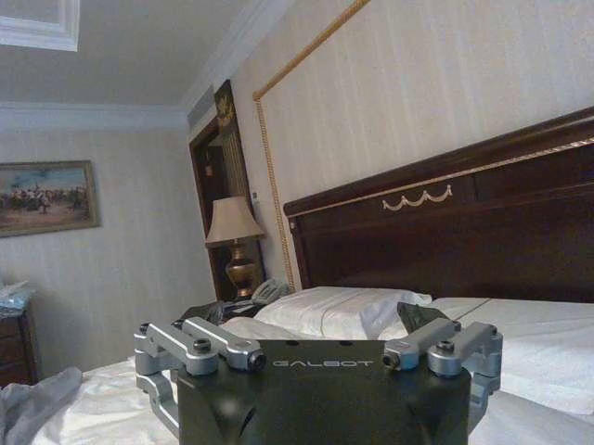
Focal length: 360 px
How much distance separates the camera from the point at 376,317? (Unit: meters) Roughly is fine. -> 1.4
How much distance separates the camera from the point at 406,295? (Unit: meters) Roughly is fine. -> 1.5
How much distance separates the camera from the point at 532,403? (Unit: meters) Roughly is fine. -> 0.6
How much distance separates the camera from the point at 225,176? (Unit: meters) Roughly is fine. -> 3.8
